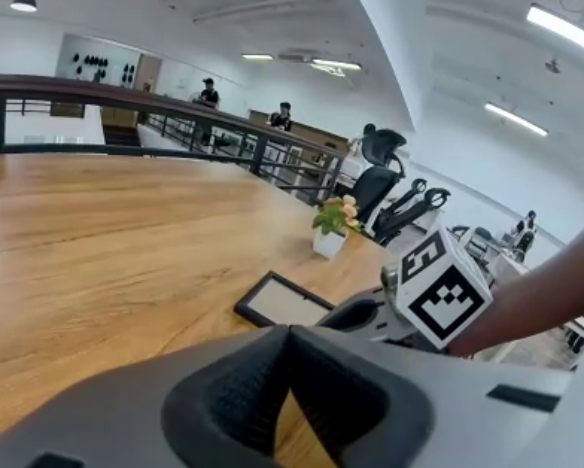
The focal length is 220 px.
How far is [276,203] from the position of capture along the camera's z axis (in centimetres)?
76.9

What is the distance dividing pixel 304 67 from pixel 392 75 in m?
3.819

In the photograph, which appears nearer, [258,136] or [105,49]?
[258,136]

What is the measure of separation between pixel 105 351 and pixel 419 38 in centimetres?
412.8

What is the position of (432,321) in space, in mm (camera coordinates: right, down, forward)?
(119, 75, 169)

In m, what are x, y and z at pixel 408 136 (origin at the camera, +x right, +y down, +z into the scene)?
(2.714, -2.214, 4.587)

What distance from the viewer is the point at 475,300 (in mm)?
158

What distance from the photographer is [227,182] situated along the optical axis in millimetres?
780

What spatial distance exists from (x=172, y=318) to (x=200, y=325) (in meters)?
0.035

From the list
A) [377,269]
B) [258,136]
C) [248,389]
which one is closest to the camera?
[248,389]

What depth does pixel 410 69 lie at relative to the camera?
2.582m

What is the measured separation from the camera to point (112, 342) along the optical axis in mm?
184

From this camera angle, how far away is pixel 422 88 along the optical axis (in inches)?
136.26

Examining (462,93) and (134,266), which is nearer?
(134,266)

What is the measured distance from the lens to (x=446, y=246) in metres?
0.174

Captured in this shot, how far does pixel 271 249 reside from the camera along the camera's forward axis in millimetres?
481

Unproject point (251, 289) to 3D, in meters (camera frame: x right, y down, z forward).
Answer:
(-0.061, 0.085, 0.331)

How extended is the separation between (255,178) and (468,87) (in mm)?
5069

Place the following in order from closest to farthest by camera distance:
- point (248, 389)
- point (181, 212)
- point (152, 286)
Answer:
1. point (248, 389)
2. point (152, 286)
3. point (181, 212)

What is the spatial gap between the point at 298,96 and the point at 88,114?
15.809 ft

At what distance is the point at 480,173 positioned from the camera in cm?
396.2

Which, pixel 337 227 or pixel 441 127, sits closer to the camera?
pixel 337 227

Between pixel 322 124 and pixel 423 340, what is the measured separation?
5.784m
